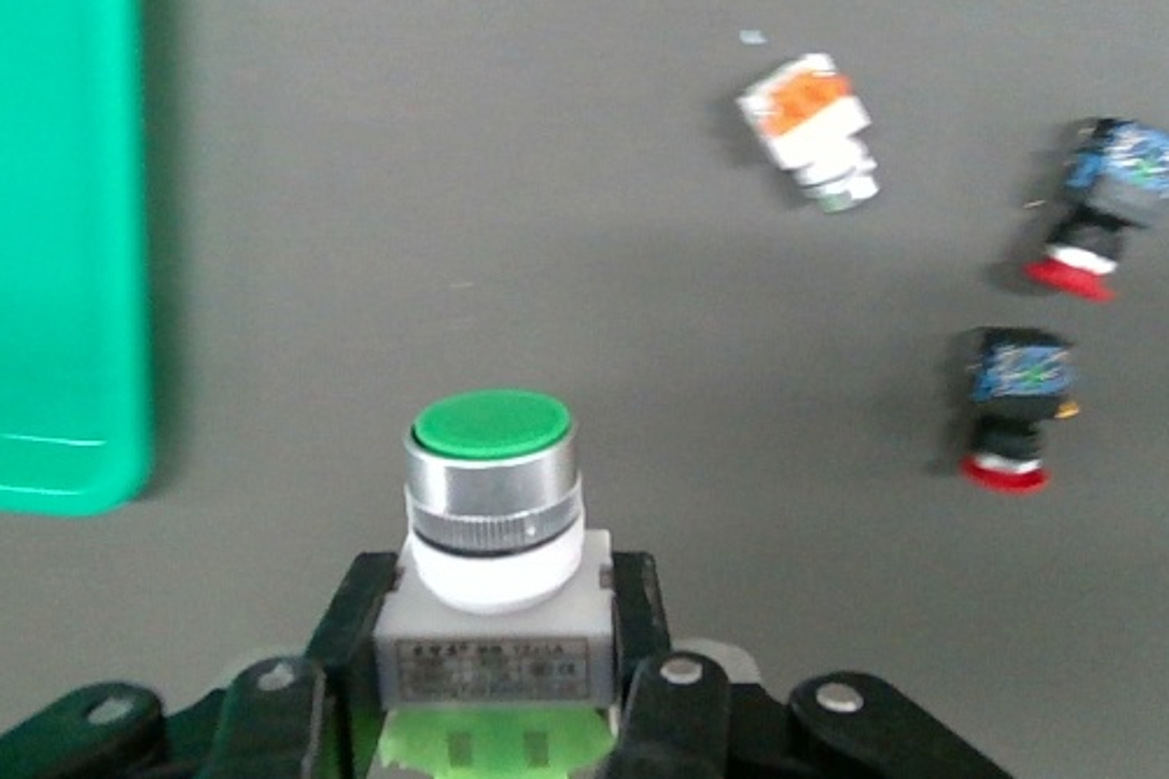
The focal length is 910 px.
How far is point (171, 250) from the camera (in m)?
0.416
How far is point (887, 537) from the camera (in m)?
0.475
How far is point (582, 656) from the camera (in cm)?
13.8
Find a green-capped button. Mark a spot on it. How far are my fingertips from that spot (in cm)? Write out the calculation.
Where the fingertips would meet: at (505, 643), depth ≈ 16.4 cm
Green-capped button: at (491, 425), depth ≈ 14.9 cm
Ahead = object depth − fingertip depth = 14.9 − 16.4 = -1.5 cm
Right of the fingertips ≈ -0.1 cm
Down from the fingertips ≈ -4.2 cm
Straight-line distance = √(ahead² + right² + down²) = √((-1.5)² + (-0.1)² + (-4.2)²) = 4.5 cm
